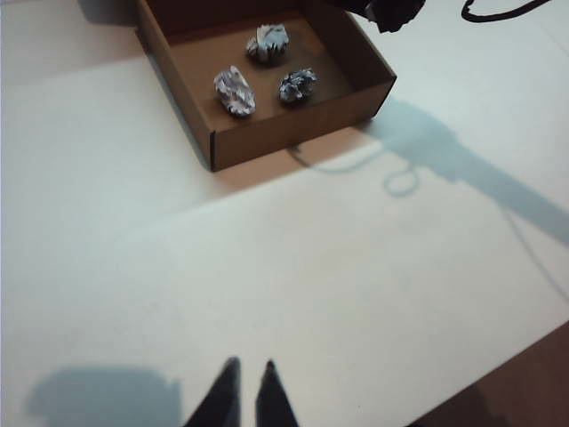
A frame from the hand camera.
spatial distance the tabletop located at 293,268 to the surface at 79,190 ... 8.2 in
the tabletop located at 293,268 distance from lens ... 14.8 in
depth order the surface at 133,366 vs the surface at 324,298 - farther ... the surface at 324,298
